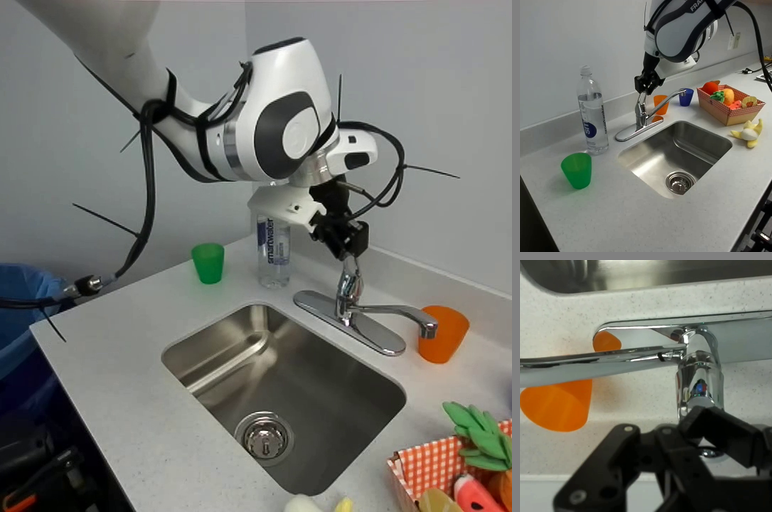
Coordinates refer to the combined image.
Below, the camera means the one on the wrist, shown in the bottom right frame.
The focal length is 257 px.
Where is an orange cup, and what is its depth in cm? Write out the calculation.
Location: (557, 407)
Opposite edges: (523, 413), (590, 404)
Size in the image = sqrt((590 - 523)^2 + (413 - 404)^2) = 68 px
True size: about 7.8 cm
Depth = focal length * true size / size in the image = 257 * 7.8 / 68 = 29.5 cm
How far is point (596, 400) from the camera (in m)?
0.394
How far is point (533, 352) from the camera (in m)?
0.343
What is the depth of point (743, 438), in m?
0.123
